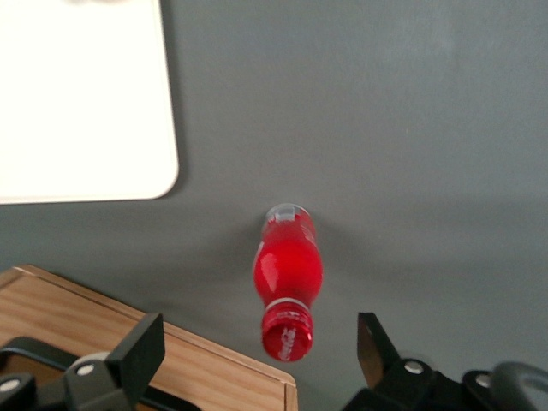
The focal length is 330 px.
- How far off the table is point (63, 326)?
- 2.6 in
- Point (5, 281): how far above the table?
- 1.5 in
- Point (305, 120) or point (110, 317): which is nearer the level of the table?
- point (305, 120)
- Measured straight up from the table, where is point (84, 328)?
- 2.3 in
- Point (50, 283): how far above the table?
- 0.8 in
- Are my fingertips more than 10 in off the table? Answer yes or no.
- no
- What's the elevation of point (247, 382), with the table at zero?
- 1.7 in
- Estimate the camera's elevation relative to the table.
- 12.8 in
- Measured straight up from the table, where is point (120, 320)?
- 1.2 in
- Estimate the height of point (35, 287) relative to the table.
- 1.3 in
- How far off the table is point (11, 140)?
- 0.0 in
